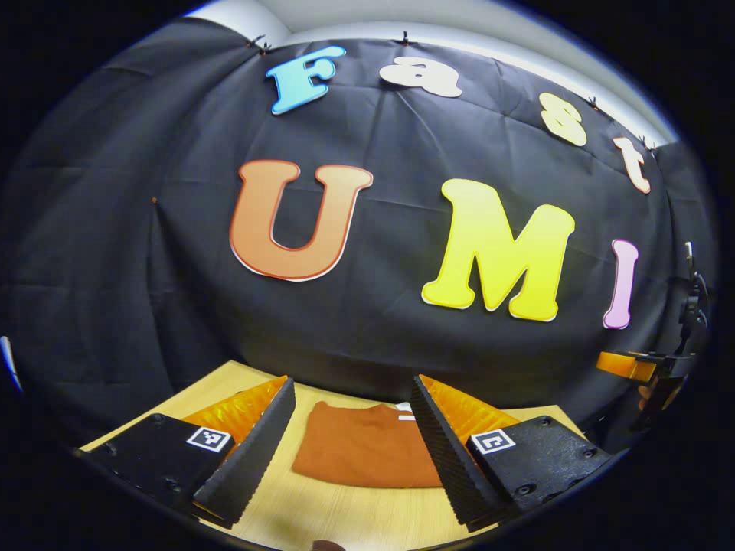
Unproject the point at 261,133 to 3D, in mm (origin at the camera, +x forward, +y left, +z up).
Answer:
(448, 247, 384)

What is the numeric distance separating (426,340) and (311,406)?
0.324 metres

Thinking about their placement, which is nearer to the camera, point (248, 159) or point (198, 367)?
point (248, 159)

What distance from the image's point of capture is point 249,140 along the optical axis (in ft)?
1.479

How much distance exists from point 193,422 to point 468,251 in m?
0.448

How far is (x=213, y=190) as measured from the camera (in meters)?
0.456

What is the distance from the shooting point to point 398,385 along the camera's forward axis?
0.485 meters

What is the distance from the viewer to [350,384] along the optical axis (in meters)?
0.513

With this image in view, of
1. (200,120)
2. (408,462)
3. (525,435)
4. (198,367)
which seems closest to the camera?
(525,435)

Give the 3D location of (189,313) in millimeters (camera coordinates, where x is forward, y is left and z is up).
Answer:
(522, 475, -113)

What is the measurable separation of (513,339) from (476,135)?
48.7 centimetres

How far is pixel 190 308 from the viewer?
518 mm

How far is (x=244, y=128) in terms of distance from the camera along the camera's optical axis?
1.471 feet

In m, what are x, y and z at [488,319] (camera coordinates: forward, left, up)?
(0.417, -0.229, -0.093)

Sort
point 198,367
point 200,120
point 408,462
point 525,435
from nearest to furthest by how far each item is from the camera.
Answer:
point 525,435 < point 408,462 < point 200,120 < point 198,367

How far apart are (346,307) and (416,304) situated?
130 mm

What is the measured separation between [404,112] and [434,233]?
0.321m

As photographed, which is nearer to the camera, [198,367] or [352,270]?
[352,270]

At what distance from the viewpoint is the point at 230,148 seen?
1.481 feet

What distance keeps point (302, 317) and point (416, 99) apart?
604 mm

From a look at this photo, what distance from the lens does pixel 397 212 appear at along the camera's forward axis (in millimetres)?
431

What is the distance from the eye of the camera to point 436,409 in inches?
3.75

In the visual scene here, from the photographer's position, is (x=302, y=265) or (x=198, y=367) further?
(x=198, y=367)
